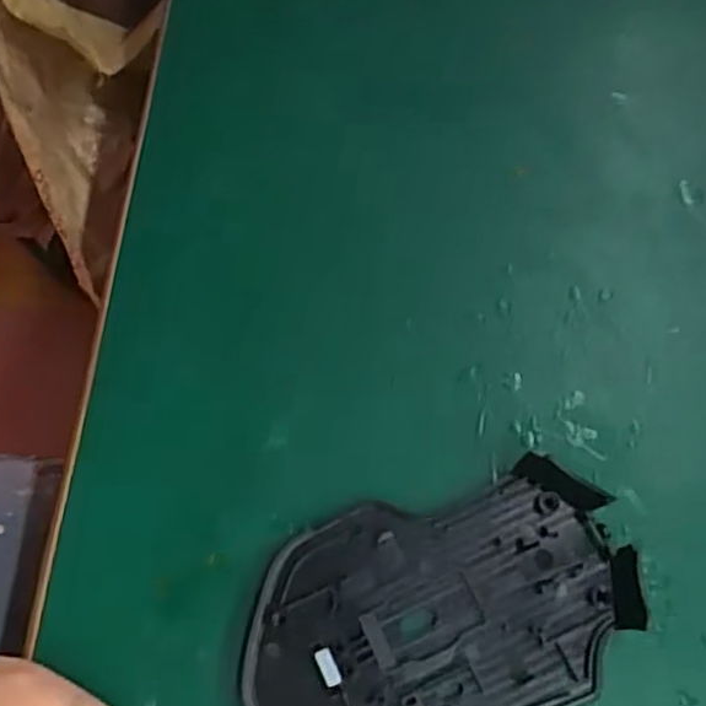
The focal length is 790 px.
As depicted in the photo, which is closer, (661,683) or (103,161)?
(661,683)

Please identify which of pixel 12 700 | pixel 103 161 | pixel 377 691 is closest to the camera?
pixel 12 700

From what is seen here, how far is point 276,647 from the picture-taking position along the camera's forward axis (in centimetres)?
22.8

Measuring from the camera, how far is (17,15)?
53.7cm

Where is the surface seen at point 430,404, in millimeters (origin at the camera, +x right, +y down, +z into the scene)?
(25, 17, 255)

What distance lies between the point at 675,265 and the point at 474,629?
0.446ft

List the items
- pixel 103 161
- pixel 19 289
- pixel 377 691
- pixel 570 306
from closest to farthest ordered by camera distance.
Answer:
pixel 377 691, pixel 570 306, pixel 103 161, pixel 19 289

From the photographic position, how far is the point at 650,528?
242mm

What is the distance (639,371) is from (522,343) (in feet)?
0.126

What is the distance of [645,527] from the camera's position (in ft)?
0.793

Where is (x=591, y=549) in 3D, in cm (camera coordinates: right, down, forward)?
(7.2, 5.9, 23.8)

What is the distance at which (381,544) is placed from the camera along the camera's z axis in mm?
236

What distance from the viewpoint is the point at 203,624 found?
232 millimetres

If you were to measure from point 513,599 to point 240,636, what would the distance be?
0.270 ft

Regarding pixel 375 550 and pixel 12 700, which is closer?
pixel 12 700

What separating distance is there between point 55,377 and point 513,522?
1053 mm

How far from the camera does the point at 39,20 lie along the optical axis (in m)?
0.539

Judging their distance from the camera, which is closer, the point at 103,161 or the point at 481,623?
the point at 481,623

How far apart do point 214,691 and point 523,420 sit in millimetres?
126

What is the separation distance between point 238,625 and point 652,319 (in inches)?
6.51

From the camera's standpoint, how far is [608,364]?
10.30 inches

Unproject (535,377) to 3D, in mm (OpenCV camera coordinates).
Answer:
(60, 8, 259)

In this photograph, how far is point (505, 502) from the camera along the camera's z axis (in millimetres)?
243
